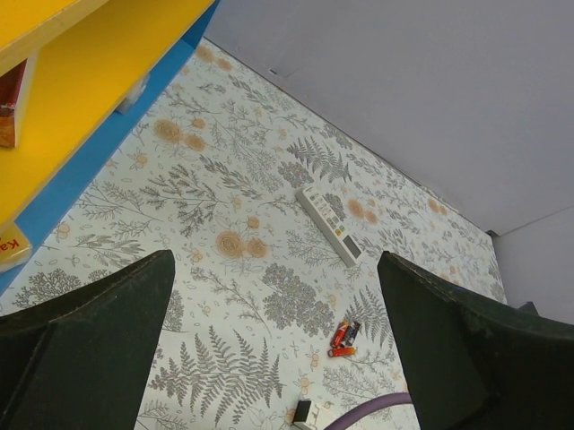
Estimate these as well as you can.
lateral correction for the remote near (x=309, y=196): right
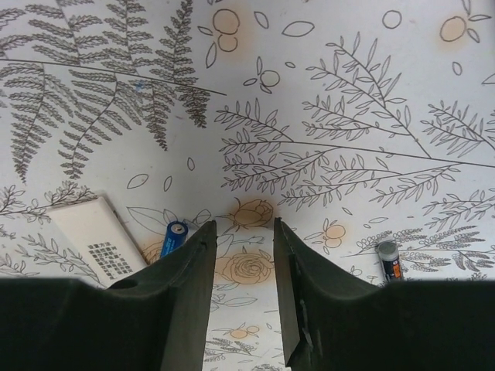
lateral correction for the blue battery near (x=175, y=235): left
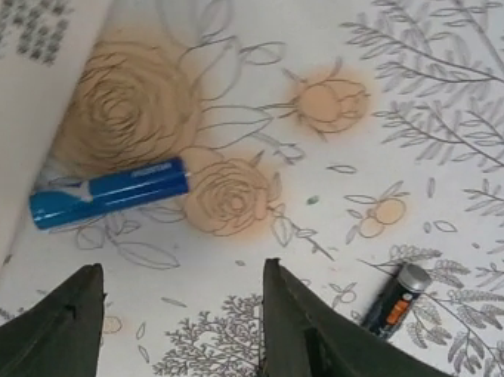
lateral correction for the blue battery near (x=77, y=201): left
